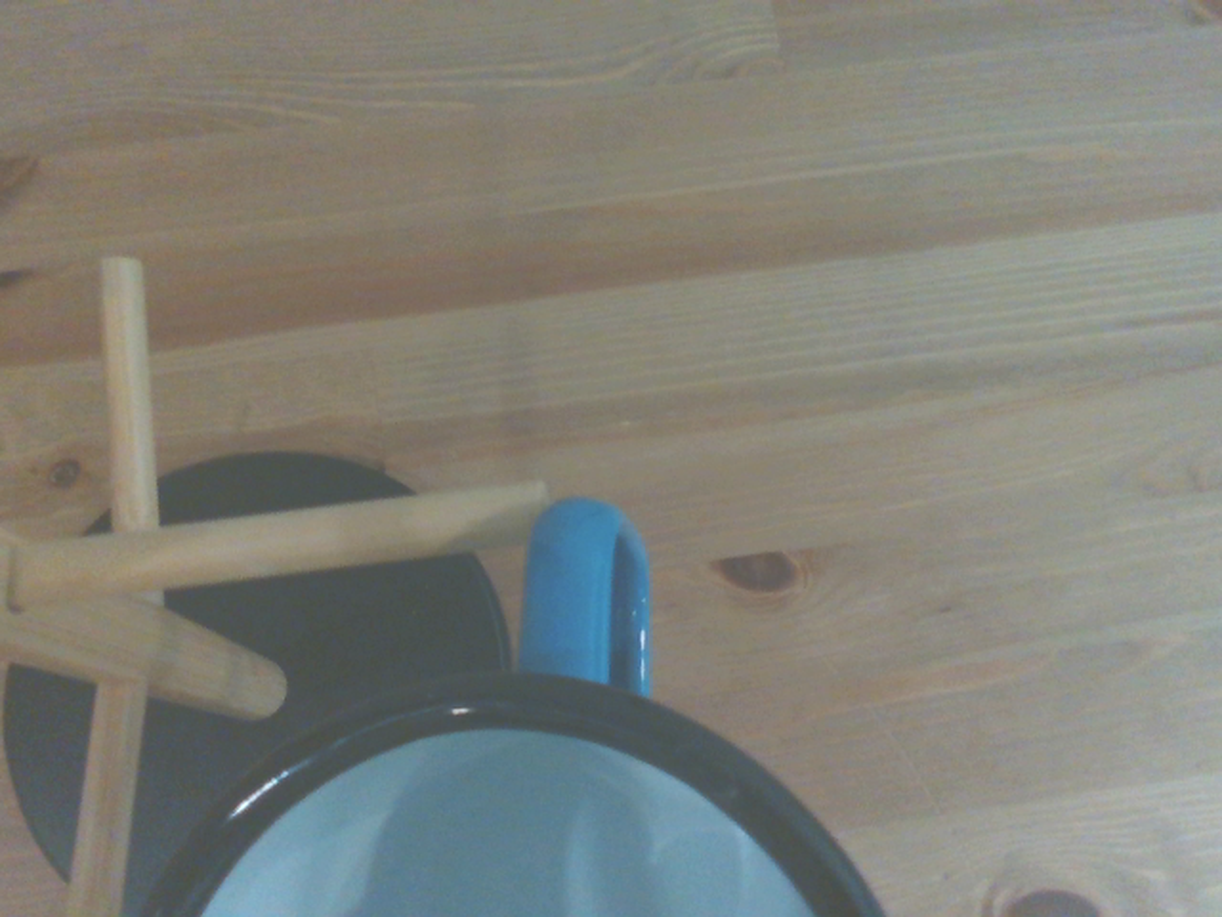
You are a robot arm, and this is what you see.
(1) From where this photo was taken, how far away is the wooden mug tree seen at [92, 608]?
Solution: Looks like 21.5 centimetres.
